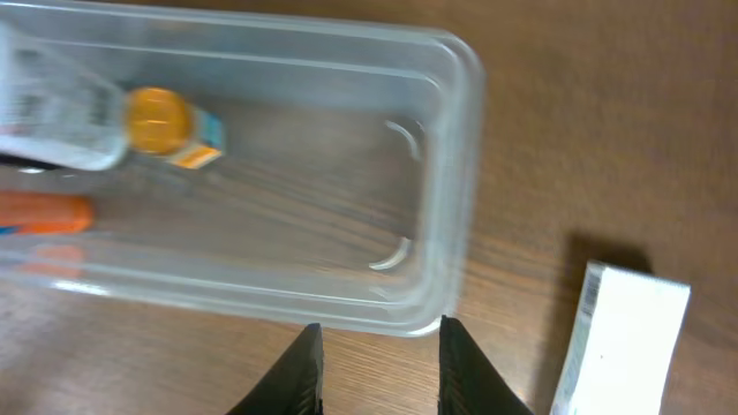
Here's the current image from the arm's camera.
Robot, how far forward along the tool axis is the orange tube at (35,212) from your fingertips? Measure in inches.
5 inches.
Compared with the jaws, is the orange tube at (35,212) on the left or the right?
Left.
